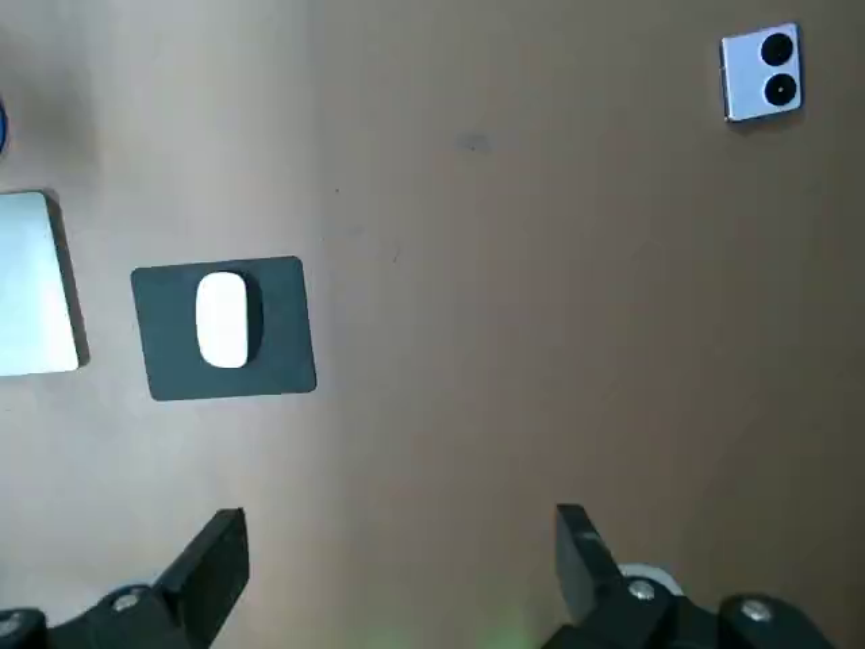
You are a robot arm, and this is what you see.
> What's the white mouse's width?
2.4 inches.
> How far does the white mouse extend at its longest?
4.3 inches.
